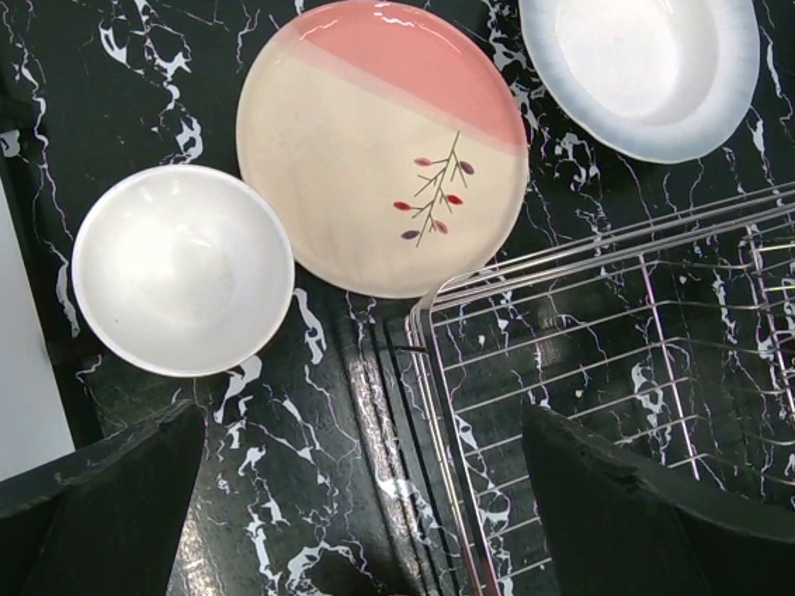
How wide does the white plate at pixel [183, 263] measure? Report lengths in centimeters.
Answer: about 11.6 centimeters
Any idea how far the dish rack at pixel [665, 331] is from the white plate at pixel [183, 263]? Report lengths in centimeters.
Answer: about 37.3 centimeters
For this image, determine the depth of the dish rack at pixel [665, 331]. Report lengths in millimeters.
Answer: about 444 millimeters
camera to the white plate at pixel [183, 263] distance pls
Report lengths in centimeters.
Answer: about 34.1 centimeters
